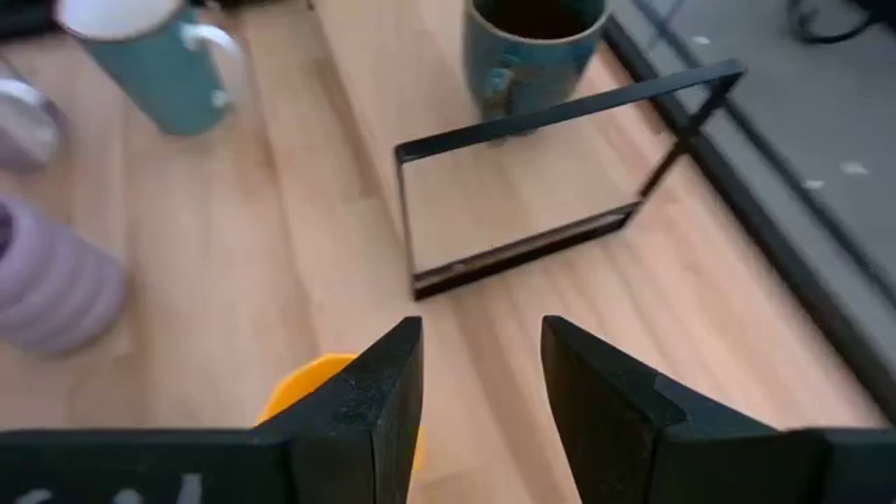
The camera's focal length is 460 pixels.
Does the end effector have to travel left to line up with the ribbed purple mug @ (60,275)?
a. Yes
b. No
a
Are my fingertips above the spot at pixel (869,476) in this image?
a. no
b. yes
b
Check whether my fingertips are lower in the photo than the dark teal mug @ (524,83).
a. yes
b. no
a
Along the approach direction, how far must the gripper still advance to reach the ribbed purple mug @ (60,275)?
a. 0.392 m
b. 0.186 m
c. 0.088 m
b
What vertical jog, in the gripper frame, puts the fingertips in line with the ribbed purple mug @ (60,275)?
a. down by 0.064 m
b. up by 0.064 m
a
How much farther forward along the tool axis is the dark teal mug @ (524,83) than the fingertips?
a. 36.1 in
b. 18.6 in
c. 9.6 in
c
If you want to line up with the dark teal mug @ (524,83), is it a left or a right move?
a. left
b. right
b
